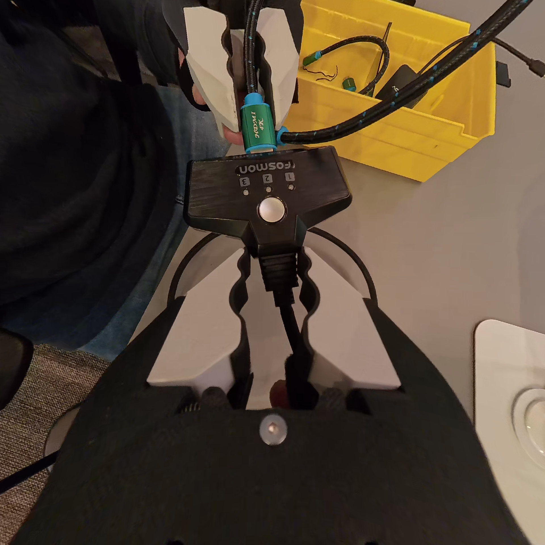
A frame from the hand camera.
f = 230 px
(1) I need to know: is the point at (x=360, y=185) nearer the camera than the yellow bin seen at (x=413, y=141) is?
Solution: nope
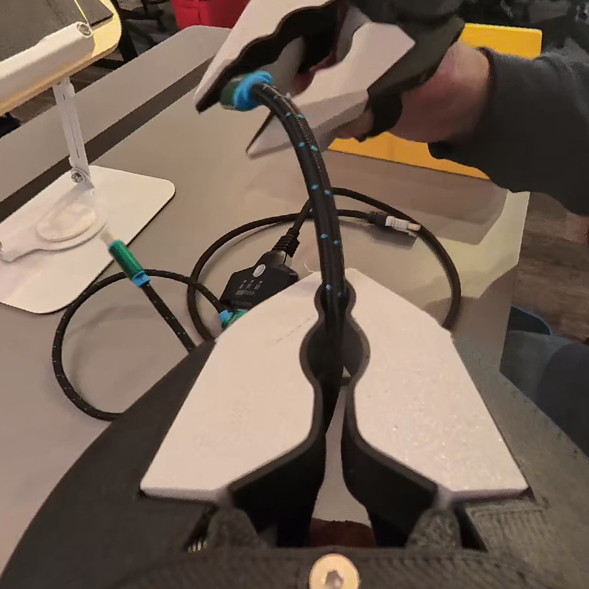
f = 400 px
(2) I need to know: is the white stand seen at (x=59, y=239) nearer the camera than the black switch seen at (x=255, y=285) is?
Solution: nope
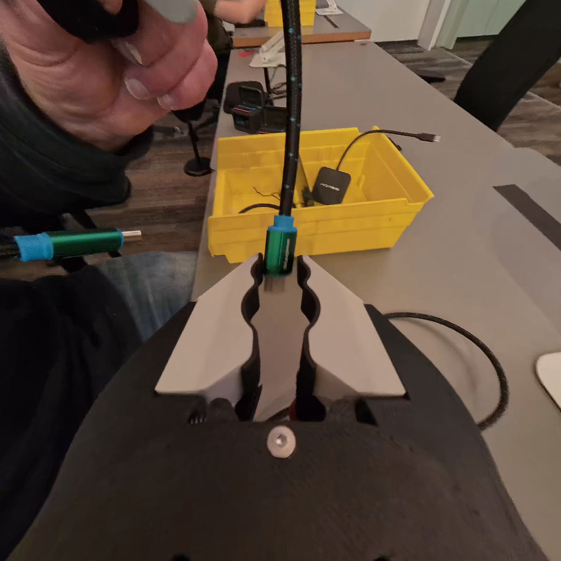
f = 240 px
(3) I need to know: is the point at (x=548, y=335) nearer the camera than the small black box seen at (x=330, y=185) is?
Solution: yep
